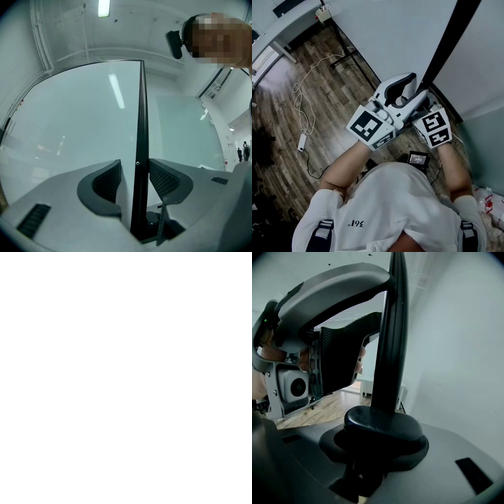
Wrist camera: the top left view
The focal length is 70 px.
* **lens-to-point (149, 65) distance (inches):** 47.7
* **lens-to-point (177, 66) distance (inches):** 41.8
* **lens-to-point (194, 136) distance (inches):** 27.9
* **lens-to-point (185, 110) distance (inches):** 34.8
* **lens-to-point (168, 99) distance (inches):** 40.3
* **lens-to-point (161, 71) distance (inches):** 50.0
